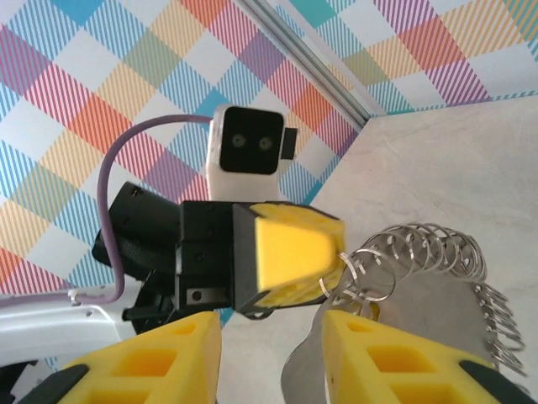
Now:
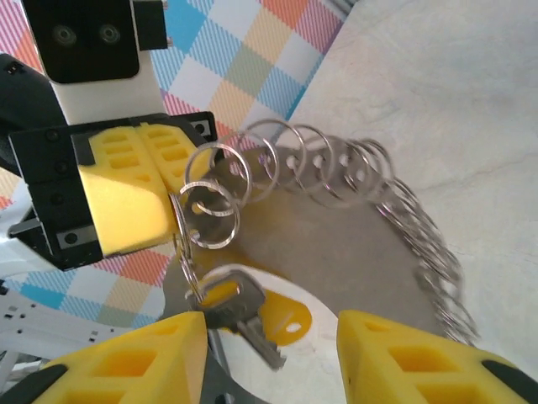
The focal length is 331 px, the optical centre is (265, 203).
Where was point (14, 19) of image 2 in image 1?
[77, 97]
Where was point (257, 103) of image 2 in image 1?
hidden
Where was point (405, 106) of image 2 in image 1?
[430, 217]
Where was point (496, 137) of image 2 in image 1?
[523, 259]
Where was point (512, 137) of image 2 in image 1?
out of view
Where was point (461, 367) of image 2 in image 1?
on the gripper
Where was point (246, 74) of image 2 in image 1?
hidden
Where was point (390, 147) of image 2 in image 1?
hidden
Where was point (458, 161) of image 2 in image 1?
[489, 275]
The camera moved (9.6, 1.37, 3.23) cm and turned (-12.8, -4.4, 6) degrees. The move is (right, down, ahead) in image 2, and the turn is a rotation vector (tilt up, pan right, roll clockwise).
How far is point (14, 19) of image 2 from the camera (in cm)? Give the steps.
Match in image 1: (77, 97)
Lens distortion: small
With the camera's turn undone = (77, 97) rotated by (12.8, 4.4, -6) degrees = (79, 36)
Parallax in x = 79 - 14 = 65 px
Pixels from centre = 79 - 265 = -186 px
Depth = (focal length * move right - pixels from centre * move ahead) / parallax = (331 * 9.6 - (-186) * 3.23) / 65 = (3177.6 - (-600.78)) / 65 = 3778.38 / 65 = 58.1 cm
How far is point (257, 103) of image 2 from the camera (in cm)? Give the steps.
Match in image 1: hidden, so can't triangulate
Depth by eye ≈ 77.0 cm
